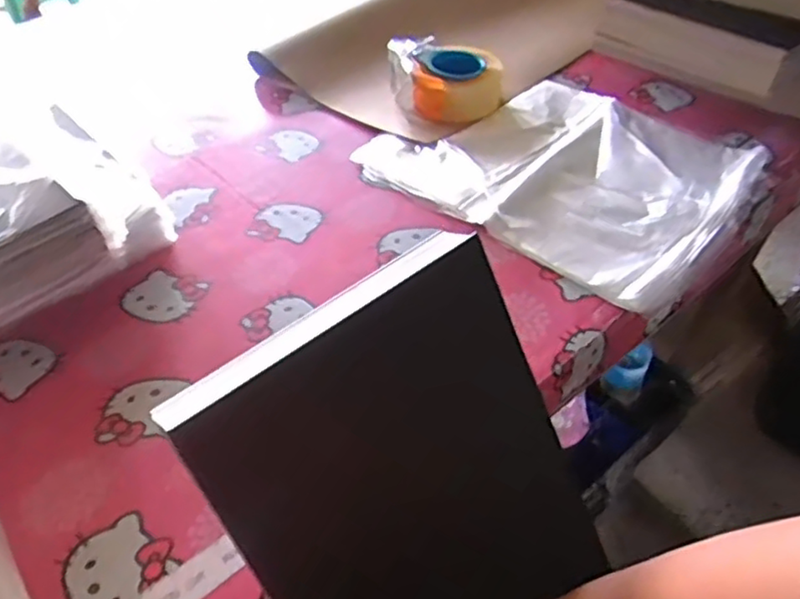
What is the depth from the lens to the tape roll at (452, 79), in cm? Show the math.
Opposite edges: (395, 79), (503, 79)
Actual size across the line of sight ≈ 15.0 cm
Apparent size = 503 − 395 = 108 px
Focal length ≈ 670 px
Depth = focal length × actual size / apparent size = 670 × 15.0 / 108 = 93.1 cm
